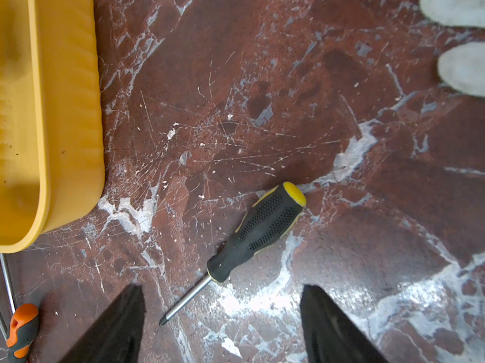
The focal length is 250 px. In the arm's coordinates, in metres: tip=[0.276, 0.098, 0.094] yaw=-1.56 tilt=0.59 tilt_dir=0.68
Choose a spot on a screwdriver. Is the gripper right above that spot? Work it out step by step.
Screwdriver: pixel (272, 214)
Going straight down, the gripper lands at: (262, 238)
Error right in the picture ~ 0.006 m
Error up in the picture ~ 0.015 m
Picture right, in the arm's axes = (cos(yaw), sin(yaw)) = (cos(-1.56), sin(-1.56)) = (0.011, -1.000)
Picture up, in the arm's axes = (-sin(yaw), cos(yaw)) = (1.000, 0.011)
Move = error right * picture right + error up * picture up = 0.006 * (0.011, -1.000) + 0.015 * (1.000, 0.011) = (0.015, -0.006) m
Target = tip + move = (0.276, 0.098) + (0.015, -0.006) = (0.291, 0.092) m
Length of the move = sqrt(0.015**2 + (-0.006)**2) = 0.016 m
Lined up (within 0.02 m)? 0.016 < 0.02, so yes
